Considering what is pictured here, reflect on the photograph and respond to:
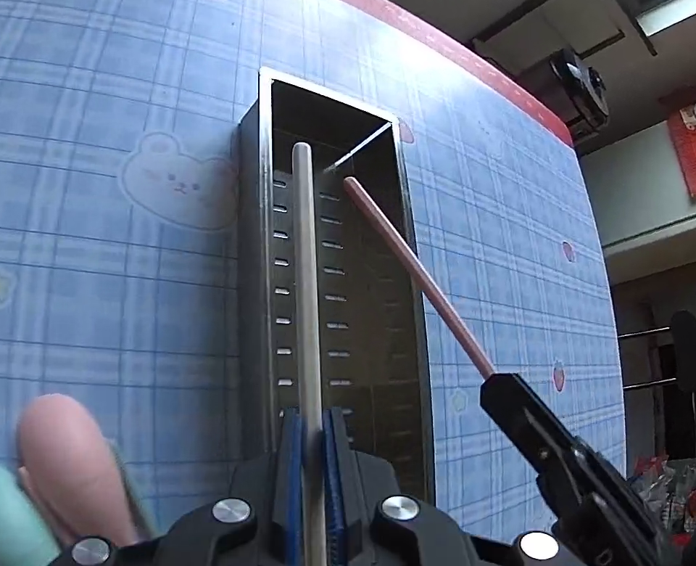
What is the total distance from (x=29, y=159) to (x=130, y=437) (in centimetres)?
14.1

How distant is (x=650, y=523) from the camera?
148 millimetres

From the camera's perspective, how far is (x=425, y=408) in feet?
0.737

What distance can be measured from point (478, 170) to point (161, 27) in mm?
292

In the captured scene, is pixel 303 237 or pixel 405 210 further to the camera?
pixel 405 210

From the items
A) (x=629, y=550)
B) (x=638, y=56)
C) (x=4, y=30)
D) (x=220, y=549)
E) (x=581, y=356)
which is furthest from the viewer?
(x=638, y=56)

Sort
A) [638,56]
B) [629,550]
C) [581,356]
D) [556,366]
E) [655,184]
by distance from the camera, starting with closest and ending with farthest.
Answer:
[629,550]
[556,366]
[581,356]
[638,56]
[655,184]

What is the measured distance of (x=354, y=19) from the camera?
1.165 feet

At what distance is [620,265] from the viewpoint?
174.9 centimetres

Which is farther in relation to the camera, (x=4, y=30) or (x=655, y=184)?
(x=655, y=184)

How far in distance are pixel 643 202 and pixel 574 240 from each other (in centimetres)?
140.0

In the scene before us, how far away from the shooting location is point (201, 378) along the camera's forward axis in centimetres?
19.9

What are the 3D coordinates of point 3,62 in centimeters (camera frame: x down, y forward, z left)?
(-12.5, 16.7, 18.0)

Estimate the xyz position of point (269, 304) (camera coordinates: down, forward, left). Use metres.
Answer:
(0.009, 0.186, 0.033)

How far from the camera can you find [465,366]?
1.034ft

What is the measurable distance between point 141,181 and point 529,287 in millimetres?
341

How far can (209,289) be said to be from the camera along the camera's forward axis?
213 mm

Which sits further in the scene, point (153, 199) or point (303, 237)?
point (153, 199)

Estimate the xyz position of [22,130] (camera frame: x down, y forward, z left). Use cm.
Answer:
(-7.9, 17.0, 15.7)

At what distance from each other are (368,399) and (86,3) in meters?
0.301

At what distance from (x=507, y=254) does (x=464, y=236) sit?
0.063 metres

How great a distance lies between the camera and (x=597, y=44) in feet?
4.162

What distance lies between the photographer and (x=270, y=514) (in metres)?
0.077
